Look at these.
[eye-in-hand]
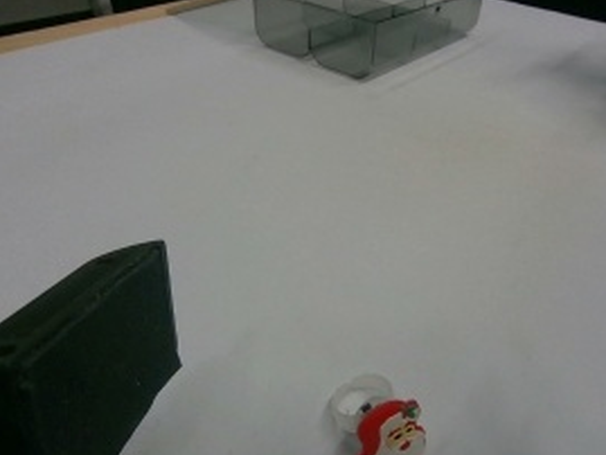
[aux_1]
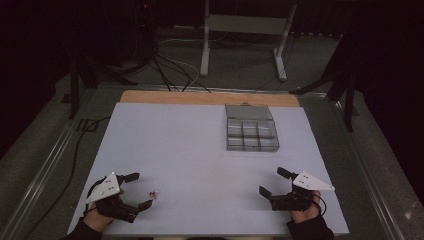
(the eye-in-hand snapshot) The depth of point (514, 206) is 25.1 cm.
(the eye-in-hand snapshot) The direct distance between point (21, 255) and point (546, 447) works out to 21.7 cm.
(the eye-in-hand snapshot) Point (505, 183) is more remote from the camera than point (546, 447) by 12.0 cm.
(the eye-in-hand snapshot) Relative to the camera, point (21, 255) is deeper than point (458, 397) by 5.9 cm.
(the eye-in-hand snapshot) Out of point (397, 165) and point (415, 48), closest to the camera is point (397, 165).
